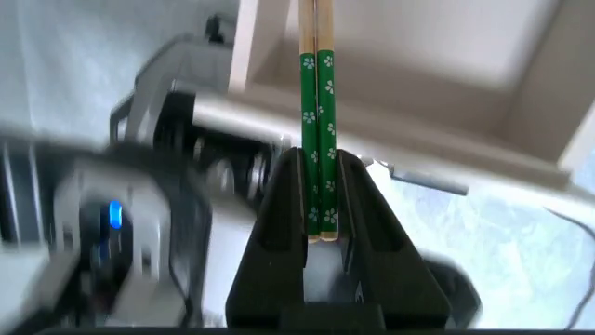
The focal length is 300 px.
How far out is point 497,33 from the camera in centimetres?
35.6

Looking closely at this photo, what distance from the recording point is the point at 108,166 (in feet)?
1.05

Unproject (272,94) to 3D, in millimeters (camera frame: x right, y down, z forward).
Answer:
(-24, -74, 310)

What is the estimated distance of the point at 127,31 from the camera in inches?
30.82

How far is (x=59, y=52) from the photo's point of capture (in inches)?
34.04

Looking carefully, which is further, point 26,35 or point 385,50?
point 26,35

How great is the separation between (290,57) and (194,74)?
27.6 cm

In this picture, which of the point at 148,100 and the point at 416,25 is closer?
the point at 416,25

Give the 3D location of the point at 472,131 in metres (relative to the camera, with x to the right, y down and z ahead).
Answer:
(0.234, -0.047, 0.400)

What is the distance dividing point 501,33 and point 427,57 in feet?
0.27

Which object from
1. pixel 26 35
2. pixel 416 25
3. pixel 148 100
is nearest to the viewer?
pixel 416 25

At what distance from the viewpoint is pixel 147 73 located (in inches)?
24.20

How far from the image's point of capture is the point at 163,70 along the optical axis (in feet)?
1.96

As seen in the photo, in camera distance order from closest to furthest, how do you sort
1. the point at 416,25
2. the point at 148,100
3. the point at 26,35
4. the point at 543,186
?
the point at 543,186, the point at 416,25, the point at 148,100, the point at 26,35

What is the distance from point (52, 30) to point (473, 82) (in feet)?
3.43

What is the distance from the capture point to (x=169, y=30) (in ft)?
2.48

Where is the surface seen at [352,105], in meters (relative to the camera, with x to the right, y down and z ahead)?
(0.069, -0.075, 0.373)

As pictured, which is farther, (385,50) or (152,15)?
(152,15)

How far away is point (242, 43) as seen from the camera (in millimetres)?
284

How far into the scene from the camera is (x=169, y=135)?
0.70m

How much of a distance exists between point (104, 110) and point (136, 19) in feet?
1.04

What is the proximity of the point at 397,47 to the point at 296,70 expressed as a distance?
13.3 centimetres

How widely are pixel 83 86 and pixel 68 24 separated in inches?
6.70
